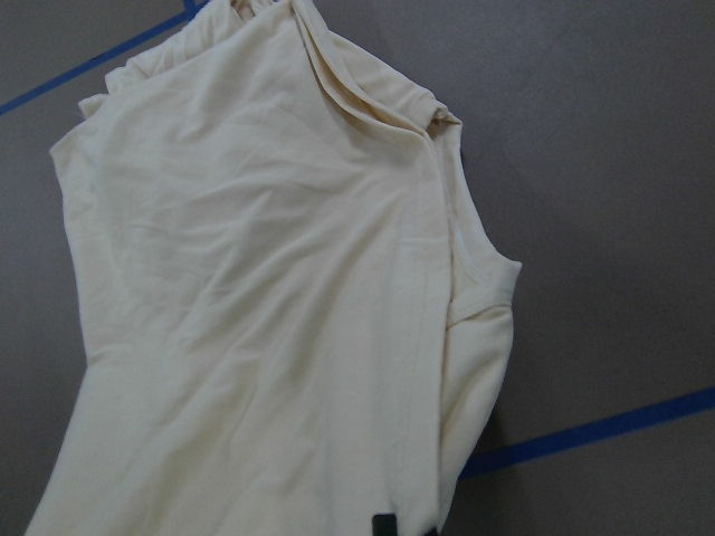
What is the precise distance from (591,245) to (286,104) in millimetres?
221

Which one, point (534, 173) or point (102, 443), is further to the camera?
point (102, 443)

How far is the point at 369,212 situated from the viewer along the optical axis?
32.2 cm

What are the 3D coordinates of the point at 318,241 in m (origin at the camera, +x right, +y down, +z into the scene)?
(-0.026, -0.016, 0.332)

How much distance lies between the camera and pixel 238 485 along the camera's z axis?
300mm

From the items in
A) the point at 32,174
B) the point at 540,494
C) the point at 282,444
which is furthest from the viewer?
the point at 32,174

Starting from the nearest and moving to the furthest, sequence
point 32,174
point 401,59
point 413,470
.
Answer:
point 413,470 → point 401,59 → point 32,174

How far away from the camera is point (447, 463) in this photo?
0.765 ft

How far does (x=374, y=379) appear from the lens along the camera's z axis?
274 mm

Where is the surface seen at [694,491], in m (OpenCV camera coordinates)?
(0.166, 0.112, 0.254)

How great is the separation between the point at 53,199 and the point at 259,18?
22.4cm

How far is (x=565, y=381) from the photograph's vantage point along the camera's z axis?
0.281 meters

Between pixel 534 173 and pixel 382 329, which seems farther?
pixel 534 173

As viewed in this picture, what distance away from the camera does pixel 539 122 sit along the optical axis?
31.9 centimetres

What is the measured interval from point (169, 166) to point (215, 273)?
95mm

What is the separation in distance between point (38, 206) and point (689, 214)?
469mm

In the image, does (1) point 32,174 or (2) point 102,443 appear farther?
(1) point 32,174

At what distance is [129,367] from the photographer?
0.350 meters

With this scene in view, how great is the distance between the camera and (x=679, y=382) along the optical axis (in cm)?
26.6

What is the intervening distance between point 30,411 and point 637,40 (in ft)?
1.596

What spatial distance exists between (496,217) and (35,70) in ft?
1.400

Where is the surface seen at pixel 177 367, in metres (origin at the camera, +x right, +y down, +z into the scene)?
(-0.118, 0.066, 0.336)

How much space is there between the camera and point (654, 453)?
0.262m
